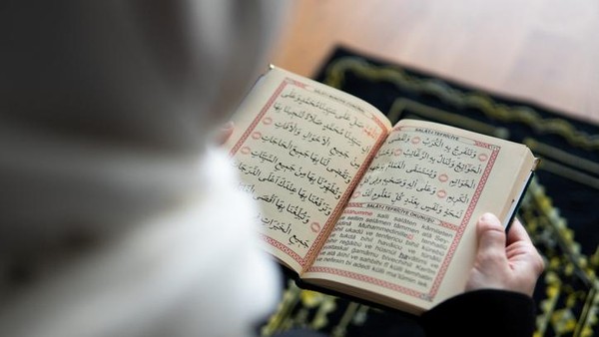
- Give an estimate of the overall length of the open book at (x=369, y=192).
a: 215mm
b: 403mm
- a
